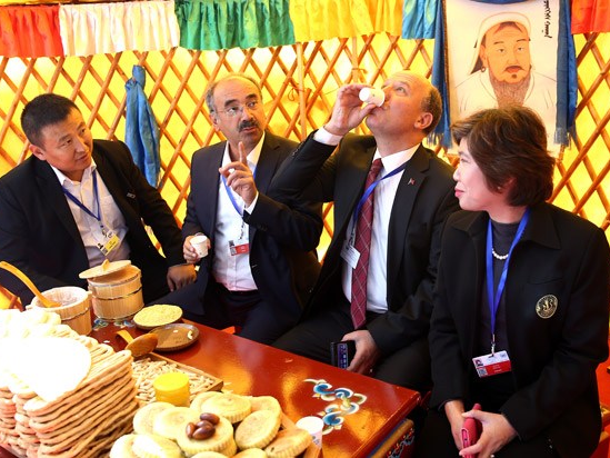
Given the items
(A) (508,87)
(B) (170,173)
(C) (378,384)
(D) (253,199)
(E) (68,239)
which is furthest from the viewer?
(B) (170,173)

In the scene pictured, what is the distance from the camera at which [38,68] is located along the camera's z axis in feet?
10.9

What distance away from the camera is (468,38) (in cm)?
283

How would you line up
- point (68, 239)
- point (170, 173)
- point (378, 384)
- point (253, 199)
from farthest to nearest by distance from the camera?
point (170, 173) > point (68, 239) > point (253, 199) > point (378, 384)

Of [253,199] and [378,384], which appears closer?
[378,384]

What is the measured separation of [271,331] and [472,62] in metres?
1.56

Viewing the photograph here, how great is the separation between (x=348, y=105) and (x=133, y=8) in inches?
59.4

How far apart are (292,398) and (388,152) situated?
0.90 m

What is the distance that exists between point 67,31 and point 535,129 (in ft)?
7.40

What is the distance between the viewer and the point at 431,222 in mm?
1848

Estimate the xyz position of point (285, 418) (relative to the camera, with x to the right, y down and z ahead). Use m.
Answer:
(-0.03, 0.33, 1.09)

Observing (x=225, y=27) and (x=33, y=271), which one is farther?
(x=225, y=27)

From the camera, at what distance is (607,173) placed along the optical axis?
125 inches

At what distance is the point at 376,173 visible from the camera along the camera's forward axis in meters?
1.95

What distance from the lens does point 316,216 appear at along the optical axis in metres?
2.14

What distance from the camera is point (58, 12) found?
2.85m

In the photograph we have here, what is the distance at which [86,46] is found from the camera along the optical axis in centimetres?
292

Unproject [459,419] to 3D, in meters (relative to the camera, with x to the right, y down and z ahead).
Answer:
(0.37, 0.46, 1.52)

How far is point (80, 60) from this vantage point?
132 inches

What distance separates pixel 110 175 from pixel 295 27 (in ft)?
3.94

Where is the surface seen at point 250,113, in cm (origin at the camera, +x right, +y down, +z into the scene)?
(-19, -41, 223)

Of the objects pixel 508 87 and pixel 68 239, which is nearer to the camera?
pixel 68 239

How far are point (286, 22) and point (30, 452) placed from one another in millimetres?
2451
